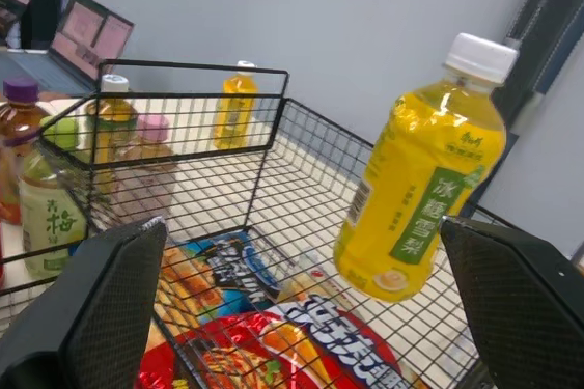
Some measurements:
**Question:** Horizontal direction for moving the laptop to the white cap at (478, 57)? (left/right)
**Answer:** right

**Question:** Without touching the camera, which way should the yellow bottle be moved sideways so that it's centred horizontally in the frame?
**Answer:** left

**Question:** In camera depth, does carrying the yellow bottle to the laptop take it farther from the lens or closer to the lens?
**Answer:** farther

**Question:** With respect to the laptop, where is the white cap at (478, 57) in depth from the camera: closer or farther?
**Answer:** closer

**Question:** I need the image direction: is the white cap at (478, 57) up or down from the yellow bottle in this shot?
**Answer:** up

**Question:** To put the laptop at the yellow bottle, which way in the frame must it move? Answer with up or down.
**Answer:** down

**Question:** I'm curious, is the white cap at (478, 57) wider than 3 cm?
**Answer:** No.

